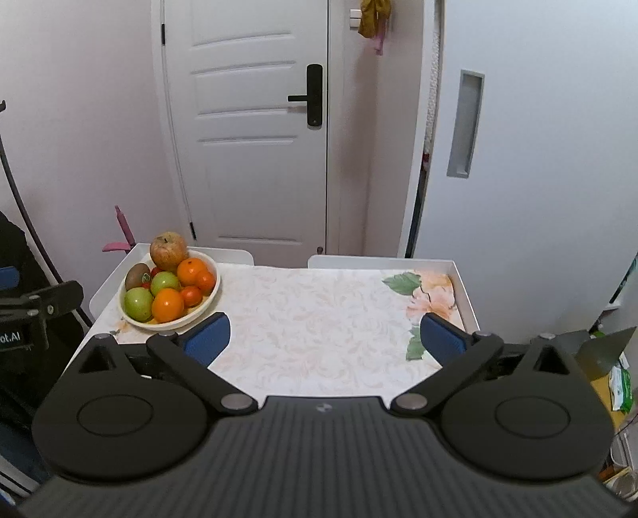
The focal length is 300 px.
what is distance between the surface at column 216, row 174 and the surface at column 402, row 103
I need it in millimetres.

1075 mm

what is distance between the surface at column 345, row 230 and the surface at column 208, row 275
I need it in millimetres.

1101 mm

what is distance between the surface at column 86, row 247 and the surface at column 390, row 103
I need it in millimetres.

1107 mm

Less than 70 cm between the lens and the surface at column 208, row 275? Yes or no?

yes

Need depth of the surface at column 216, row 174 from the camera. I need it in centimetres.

138.0 cm

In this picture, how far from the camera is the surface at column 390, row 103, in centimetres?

69.9 cm

